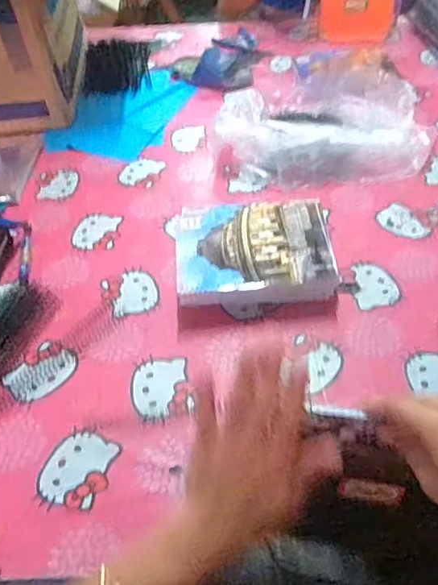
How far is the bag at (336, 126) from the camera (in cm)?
85.3
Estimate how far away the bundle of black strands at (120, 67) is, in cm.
113.7
